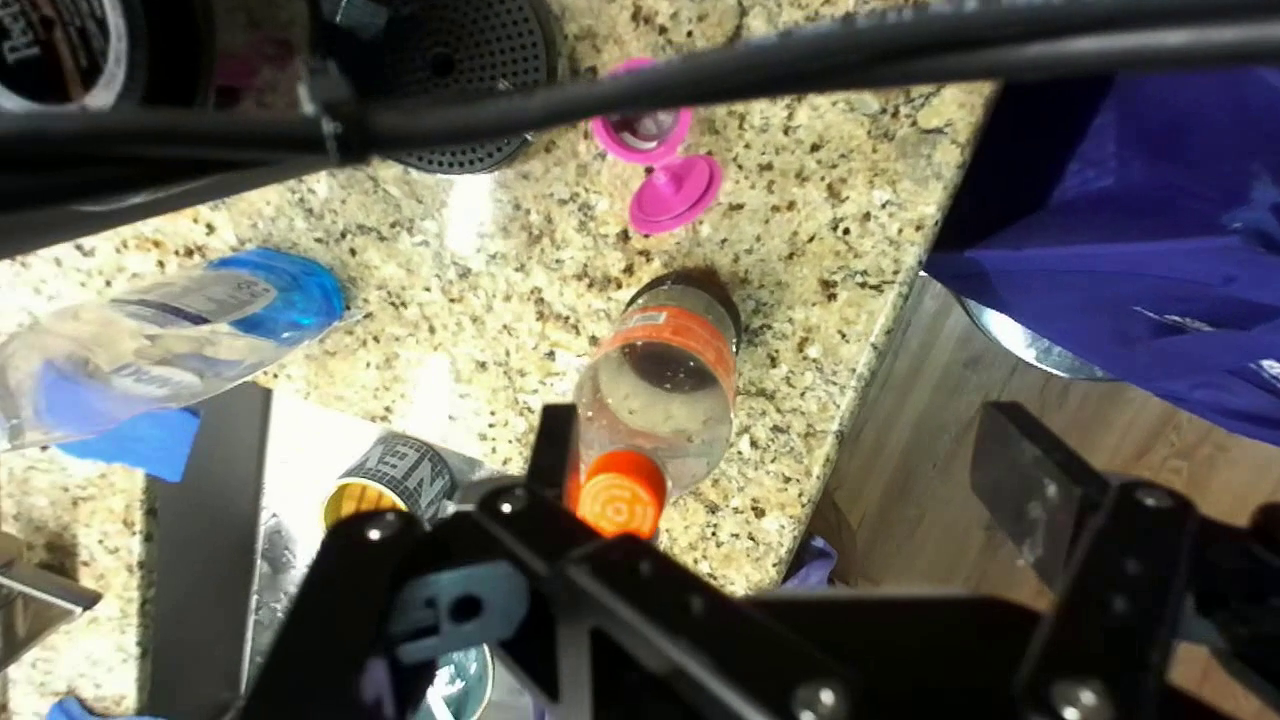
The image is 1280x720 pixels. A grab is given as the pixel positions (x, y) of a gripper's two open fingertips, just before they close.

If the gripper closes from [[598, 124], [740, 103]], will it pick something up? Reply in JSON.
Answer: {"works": false, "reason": "misses"}

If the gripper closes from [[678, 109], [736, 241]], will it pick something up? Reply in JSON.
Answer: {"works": true}

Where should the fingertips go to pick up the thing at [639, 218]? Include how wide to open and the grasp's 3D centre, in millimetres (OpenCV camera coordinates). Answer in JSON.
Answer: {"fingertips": [[659, 142], [695, 236]], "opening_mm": 50, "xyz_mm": [17, -88, 374]}

